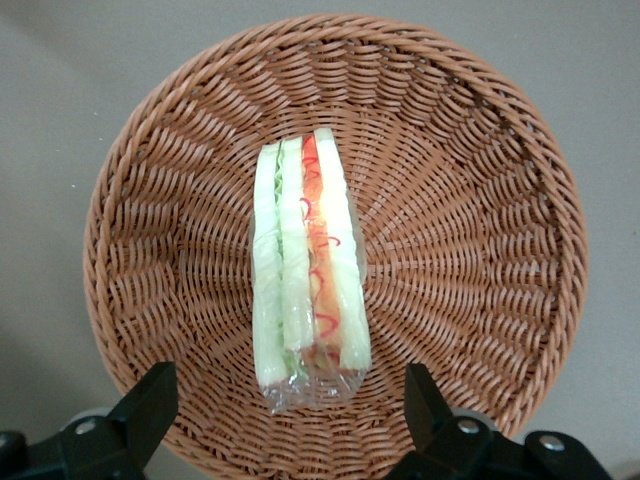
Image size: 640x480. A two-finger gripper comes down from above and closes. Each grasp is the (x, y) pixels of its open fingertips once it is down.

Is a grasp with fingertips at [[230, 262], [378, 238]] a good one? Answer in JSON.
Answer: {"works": true}

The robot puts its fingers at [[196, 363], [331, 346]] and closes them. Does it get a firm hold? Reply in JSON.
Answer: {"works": false, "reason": "finger_hits_object"}

